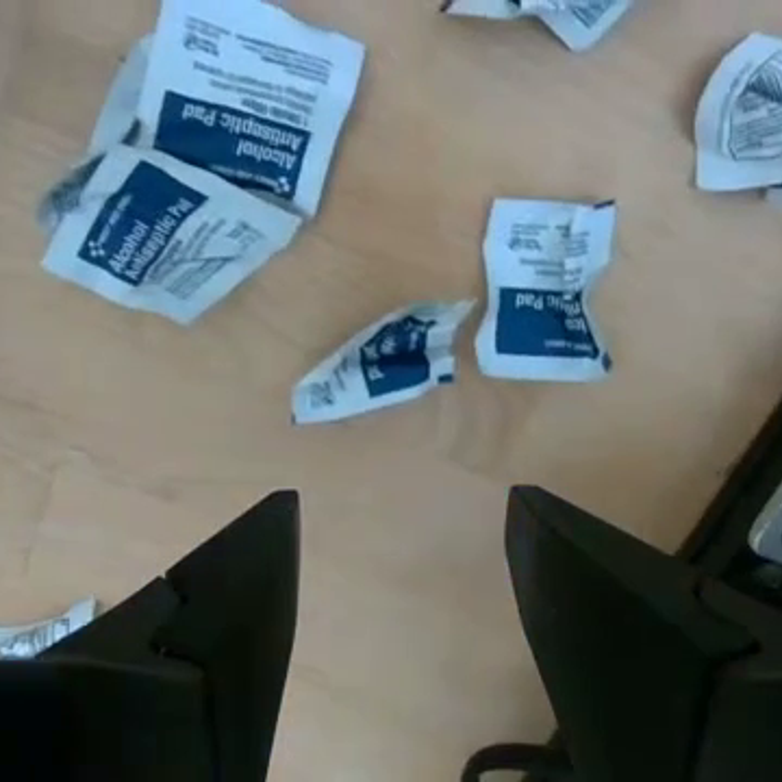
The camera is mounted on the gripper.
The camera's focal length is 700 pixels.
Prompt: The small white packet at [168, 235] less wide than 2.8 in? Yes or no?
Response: Yes.

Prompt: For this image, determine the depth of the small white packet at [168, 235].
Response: 7.3 in.

